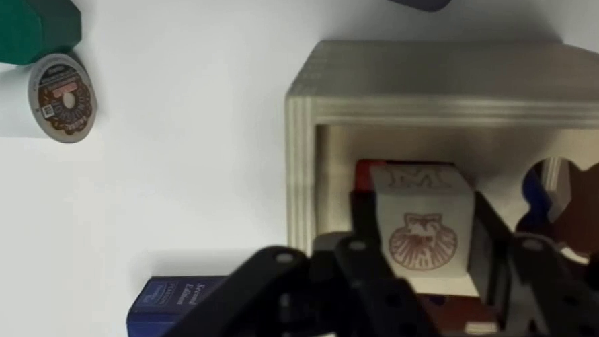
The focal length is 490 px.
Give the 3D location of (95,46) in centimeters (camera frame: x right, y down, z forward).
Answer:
(-12.0, -7.2, 29.9)

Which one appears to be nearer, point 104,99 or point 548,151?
point 548,151

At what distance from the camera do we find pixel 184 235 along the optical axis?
340mm

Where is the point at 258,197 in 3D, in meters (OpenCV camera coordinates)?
(-0.027, 0.019, 0.325)

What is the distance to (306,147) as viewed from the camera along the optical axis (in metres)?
0.157

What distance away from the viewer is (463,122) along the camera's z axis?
0.483ft

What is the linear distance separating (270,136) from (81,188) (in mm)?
134

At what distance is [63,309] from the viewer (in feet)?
1.228

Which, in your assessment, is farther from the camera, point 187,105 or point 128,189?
point 128,189

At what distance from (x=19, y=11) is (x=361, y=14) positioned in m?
0.177

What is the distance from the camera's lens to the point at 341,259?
12.1 cm

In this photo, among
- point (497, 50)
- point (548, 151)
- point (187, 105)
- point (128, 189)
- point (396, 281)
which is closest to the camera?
point (396, 281)

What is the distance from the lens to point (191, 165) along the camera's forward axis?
321 mm

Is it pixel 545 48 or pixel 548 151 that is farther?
pixel 545 48

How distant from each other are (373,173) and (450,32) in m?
0.149

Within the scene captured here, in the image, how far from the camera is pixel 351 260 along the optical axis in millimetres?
119

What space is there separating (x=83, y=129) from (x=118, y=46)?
0.174ft

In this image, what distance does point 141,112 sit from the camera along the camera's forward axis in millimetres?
311

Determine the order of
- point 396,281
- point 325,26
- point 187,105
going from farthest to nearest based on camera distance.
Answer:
point 187,105 > point 325,26 > point 396,281

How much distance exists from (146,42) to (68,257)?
0.167 meters

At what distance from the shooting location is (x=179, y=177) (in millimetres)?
325

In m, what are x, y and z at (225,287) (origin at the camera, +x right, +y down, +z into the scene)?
(-0.016, 0.026, 0.109)

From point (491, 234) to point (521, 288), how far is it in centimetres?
3.0
